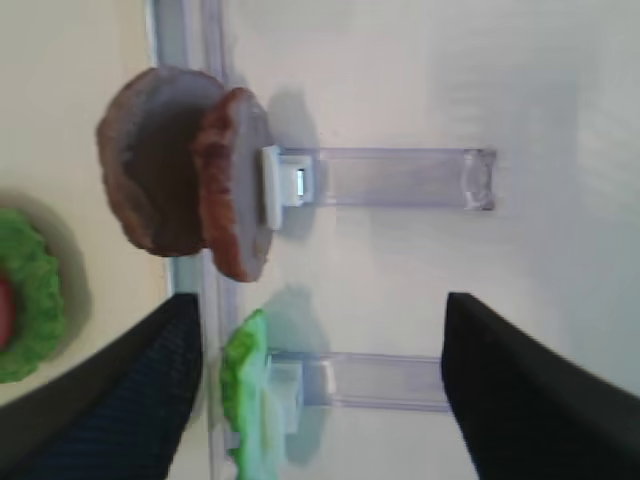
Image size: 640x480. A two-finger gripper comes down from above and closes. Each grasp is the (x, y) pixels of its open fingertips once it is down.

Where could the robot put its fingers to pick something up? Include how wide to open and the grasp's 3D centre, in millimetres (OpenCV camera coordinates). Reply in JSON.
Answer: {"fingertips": [[184, 236], [290, 146]], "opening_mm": 66, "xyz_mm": [-40, -15, 223]}

